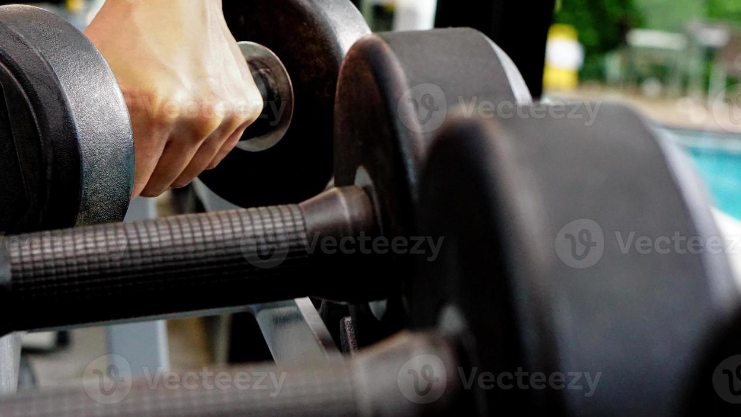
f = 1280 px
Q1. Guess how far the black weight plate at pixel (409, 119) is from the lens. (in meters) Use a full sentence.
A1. Looking through the camera, the black weight plate at pixel (409, 119) is about 0.539m away.

